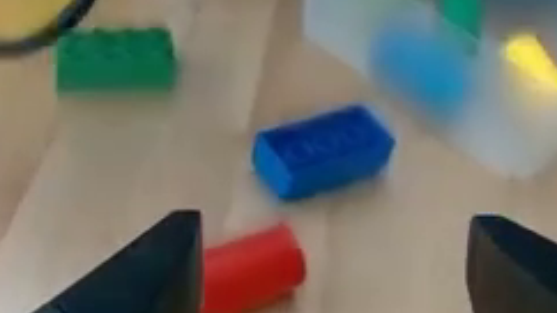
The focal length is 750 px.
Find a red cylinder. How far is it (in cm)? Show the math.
Location: (247, 270)
Edge pixels: (229, 241), (259, 309)
Apparent size = √((259 - 229)² + (309 - 241)²) = 74 px
Physical size ≈ 3.0 cm
Depth = focal length × physical size / apparent size = 750 × 3.0 / 74 = 30.4 cm
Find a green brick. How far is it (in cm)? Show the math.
Location: (118, 60)
Edge pixels: (54, 59), (178, 59)
Apparent size = 178 - 54 = 124 px
Physical size ≈ 6.5 cm
Depth = focal length × physical size / apparent size = 750 × 6.5 / 124 = 39.3 cm
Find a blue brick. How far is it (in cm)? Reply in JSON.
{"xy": [325, 148], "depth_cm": 36.1}
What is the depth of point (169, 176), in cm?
36.4
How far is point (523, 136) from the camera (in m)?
0.38
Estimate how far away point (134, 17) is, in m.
0.46
